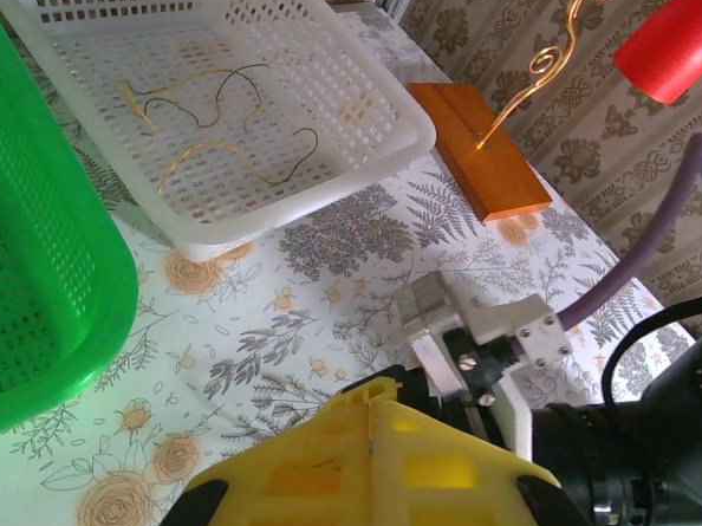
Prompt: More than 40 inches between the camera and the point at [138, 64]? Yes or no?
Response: no

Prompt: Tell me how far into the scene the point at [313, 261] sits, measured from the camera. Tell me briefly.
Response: Roughly 16.6 inches from the viewpoint.

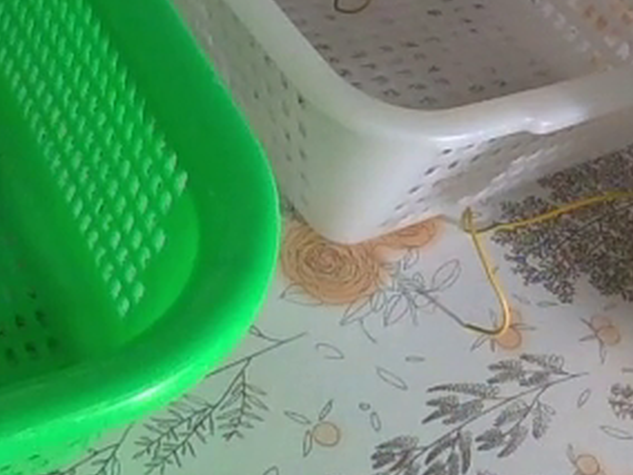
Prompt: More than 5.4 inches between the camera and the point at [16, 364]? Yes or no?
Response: yes

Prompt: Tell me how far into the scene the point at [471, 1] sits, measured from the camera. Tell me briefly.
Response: Roughly 18.9 inches from the viewpoint.

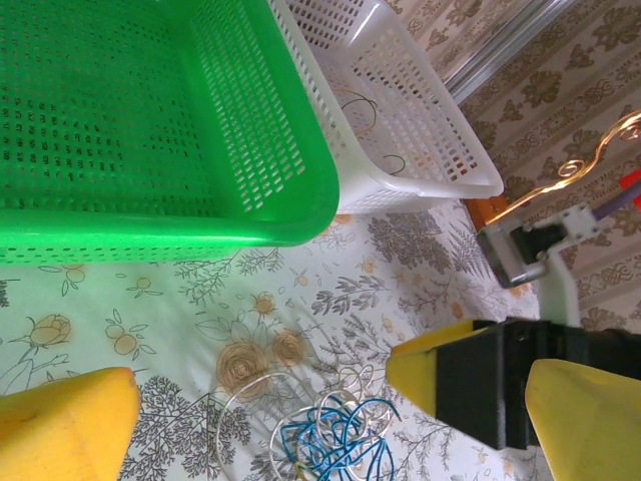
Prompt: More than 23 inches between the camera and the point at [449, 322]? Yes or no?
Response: no

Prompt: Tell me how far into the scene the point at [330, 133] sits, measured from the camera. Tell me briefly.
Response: Roughly 12.6 inches from the viewpoint.

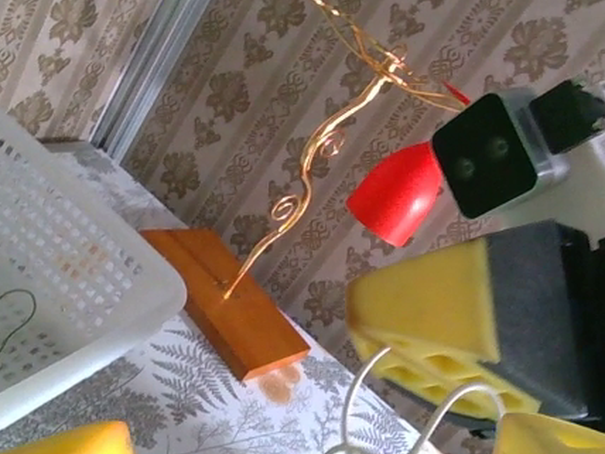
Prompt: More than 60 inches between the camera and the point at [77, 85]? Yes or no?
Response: no

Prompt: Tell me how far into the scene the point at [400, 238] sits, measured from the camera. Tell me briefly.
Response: Roughly 23.9 inches from the viewpoint.

